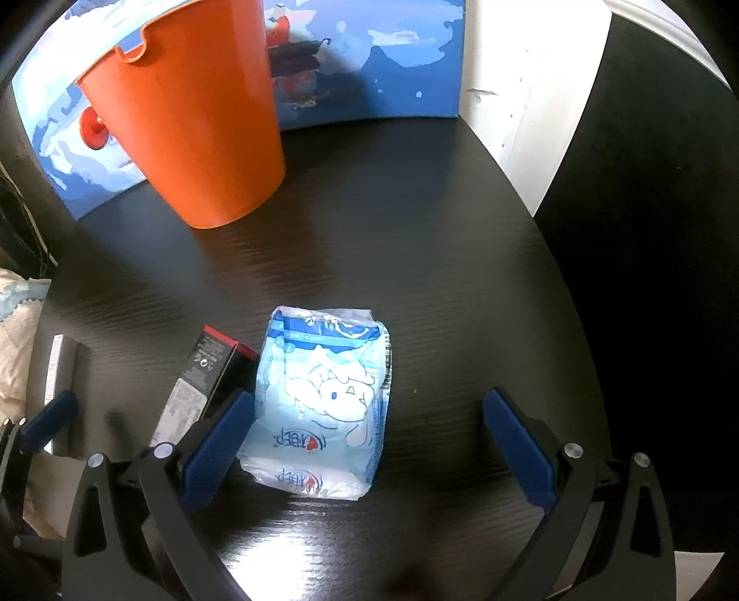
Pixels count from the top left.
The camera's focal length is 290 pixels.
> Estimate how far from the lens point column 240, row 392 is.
The depth is 9.9 centimeters.
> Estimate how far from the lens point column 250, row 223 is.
The depth is 16.7 centimeters.
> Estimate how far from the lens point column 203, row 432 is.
The depth is 7.5 centimeters.
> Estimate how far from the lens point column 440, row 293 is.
The depth is 13.9 centimeters.
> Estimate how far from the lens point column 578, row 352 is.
The depth is 12.1 centimeters.
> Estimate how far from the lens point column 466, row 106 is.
The depth is 25.1 centimeters.
